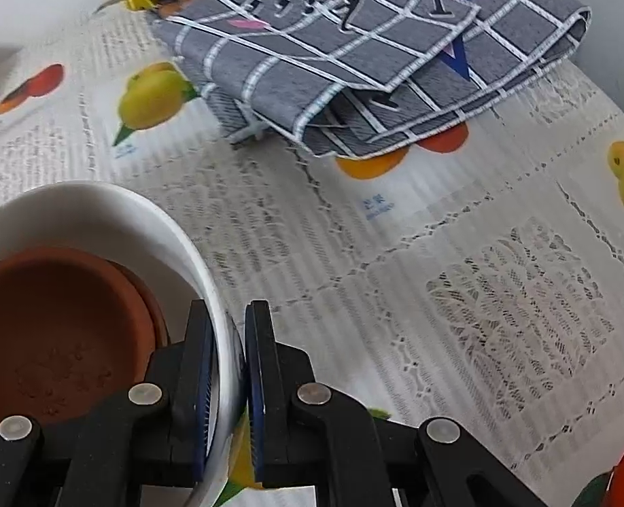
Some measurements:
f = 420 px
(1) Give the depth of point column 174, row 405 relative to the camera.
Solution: 7.7 centimetres
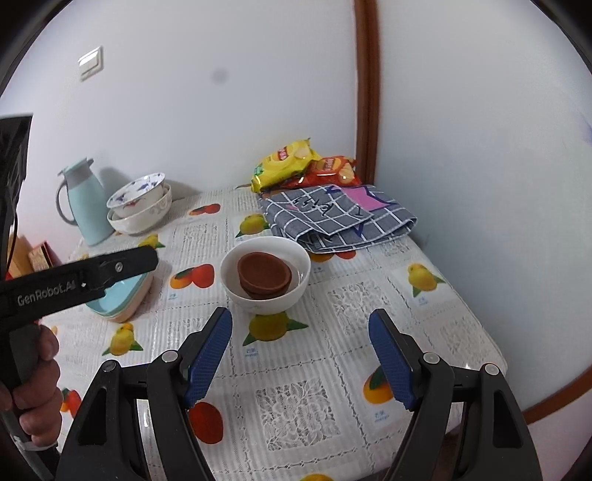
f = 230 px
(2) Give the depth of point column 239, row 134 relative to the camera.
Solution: 58.7 centimetres
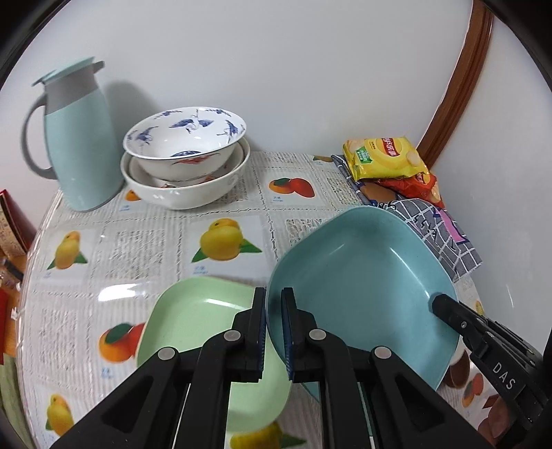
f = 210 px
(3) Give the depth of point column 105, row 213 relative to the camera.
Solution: 25.6 centimetres
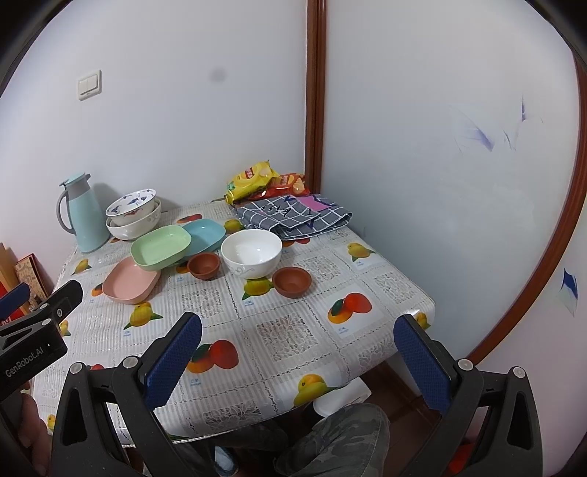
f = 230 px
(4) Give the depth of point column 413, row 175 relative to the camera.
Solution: 51.4 centimetres
